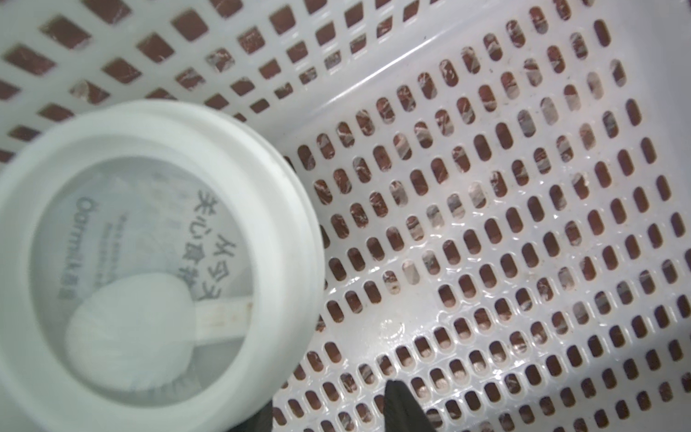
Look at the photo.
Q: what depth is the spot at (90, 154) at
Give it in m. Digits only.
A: 0.057
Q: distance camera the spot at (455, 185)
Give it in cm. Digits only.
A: 13.5
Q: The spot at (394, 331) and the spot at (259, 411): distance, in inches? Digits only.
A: 3.1
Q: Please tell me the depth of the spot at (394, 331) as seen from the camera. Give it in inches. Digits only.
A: 5.6
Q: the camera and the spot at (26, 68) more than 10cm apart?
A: No
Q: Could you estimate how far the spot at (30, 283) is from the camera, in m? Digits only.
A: 0.064
